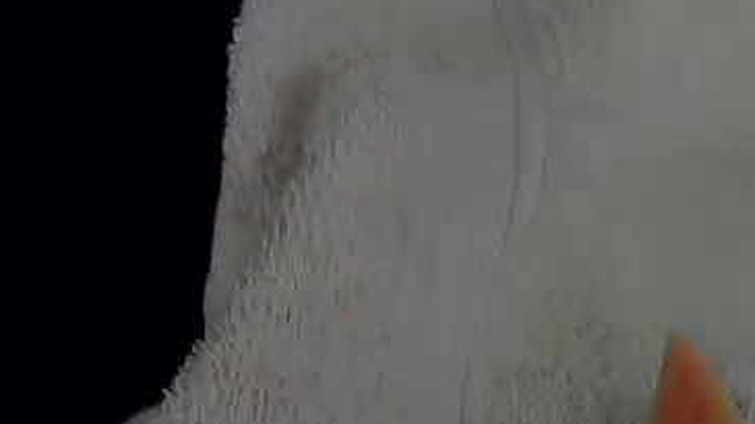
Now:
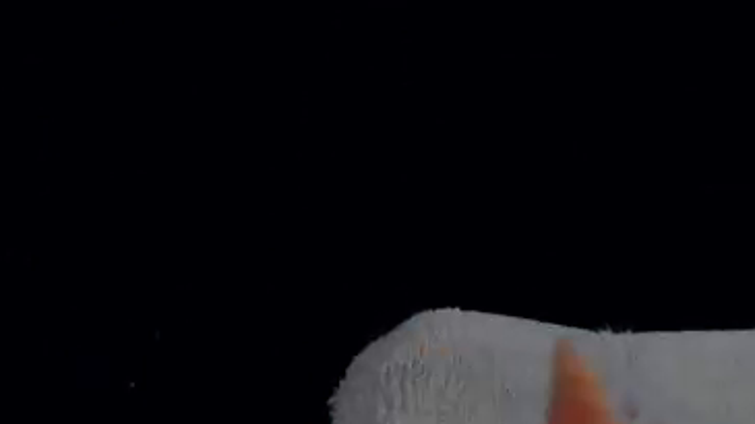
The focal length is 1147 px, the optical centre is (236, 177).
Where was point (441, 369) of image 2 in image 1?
out of view
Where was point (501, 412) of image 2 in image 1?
out of view
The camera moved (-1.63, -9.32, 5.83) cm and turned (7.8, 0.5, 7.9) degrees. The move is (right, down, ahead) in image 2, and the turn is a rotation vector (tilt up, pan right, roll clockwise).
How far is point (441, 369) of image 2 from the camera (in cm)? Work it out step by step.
Same point in image 1: out of view, so can't triangulate
Depth ≈ 20.5 cm
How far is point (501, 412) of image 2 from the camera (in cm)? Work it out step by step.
Same point in image 1: out of view, so can't triangulate
Depth ≈ 20.1 cm
